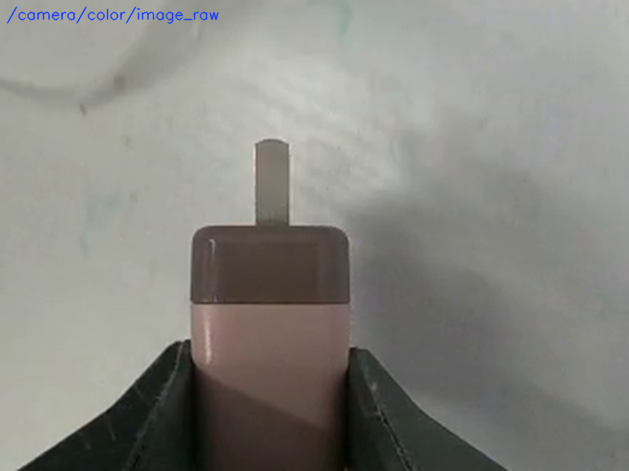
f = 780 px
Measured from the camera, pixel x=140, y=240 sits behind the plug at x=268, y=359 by 0.09 m.
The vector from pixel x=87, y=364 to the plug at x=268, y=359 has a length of 0.12 m.
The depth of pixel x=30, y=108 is 0.23 m.
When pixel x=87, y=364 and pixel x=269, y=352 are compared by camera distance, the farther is pixel x=87, y=364.
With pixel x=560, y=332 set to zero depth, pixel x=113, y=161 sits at 0.05 m.
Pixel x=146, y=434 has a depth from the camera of 0.09 m.
